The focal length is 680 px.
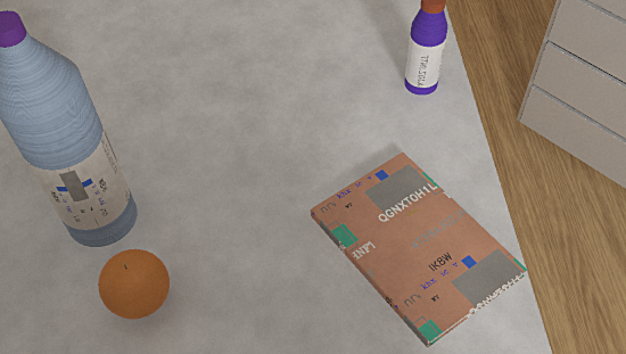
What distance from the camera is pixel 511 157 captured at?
202.2 centimetres

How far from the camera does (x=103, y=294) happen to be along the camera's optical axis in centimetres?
71.5

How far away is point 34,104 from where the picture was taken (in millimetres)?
620

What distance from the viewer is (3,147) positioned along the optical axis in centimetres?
90.9

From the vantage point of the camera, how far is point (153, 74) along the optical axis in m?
0.984

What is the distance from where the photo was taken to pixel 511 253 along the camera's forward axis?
79.5 centimetres

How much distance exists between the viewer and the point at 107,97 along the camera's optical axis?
95.9cm

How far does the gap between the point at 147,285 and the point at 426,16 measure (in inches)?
18.25

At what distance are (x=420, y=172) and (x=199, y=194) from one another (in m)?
0.278

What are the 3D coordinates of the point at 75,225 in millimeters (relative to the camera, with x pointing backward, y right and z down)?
(-776, -275, 57)

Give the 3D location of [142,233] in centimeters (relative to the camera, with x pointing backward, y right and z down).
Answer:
(-82.2, -20.8, 6.9)

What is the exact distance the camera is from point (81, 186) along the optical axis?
2.353 feet

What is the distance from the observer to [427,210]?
2.673 ft

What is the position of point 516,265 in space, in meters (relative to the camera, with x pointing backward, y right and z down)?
(-0.767, 0.227, 0.100)
